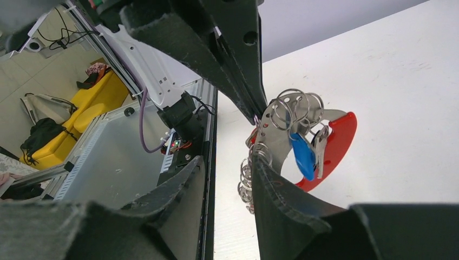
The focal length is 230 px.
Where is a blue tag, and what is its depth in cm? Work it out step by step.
Position in the image: (305, 156)
Endpoints: (295, 159), (314, 154)
Size in the image = √((314 − 295)² + (159 − 154)²) = 20 px
Physical size ≈ 1.4 cm
Distance from the camera = focal length × physical size ÷ size in the image = 230 × 1.4 ÷ 20 = 16.1 cm
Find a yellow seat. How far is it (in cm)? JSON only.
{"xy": [107, 94], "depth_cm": 276.3}
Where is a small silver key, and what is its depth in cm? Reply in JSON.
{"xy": [319, 144], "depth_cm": 18.1}
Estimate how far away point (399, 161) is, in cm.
36.5
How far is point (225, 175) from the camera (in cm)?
48.6
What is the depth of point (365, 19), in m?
0.70
